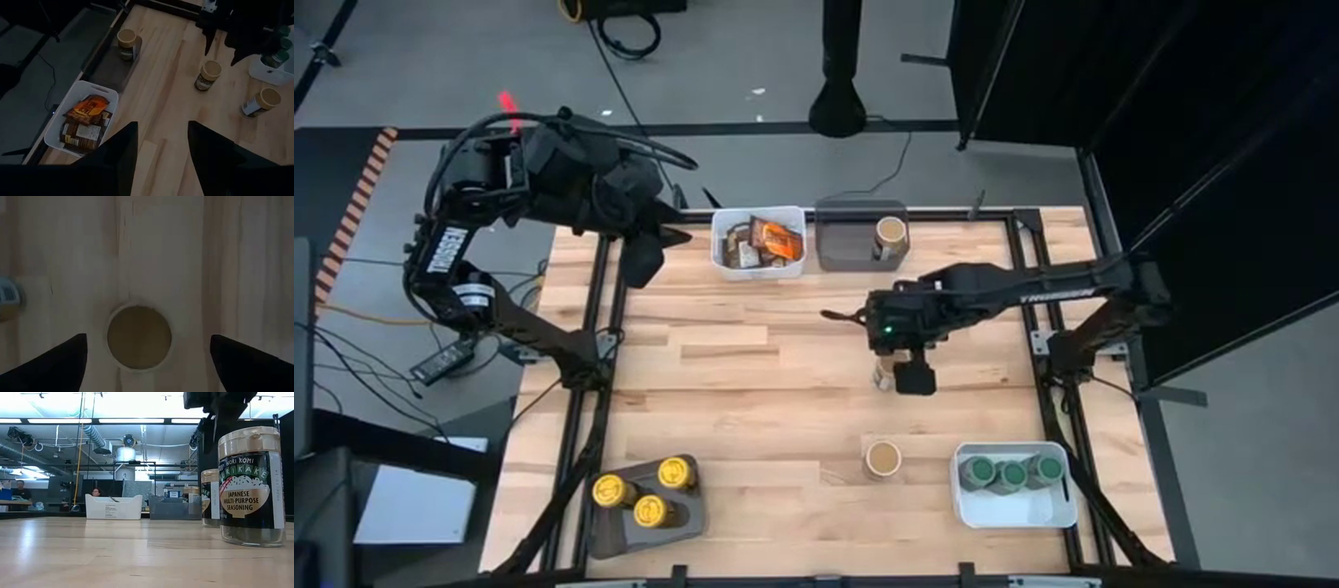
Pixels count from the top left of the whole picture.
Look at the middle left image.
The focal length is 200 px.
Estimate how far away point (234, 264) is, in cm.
26.8
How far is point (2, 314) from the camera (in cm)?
21.4
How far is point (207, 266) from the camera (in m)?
0.266
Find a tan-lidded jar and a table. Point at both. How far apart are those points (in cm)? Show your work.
Tan-lidded jar: pixel (140, 337), depth ≈ 15.9 cm
Table: pixel (182, 257), depth ≈ 26.4 cm
Offset in the image plane ≈ 10.7 cm
Depth offset = 26.4 - 15.9 = 10.5 cm
Total distance = √(offset in the image plane² + depth offset²) = √(10.7² + 10.5²) = 15.0 cm
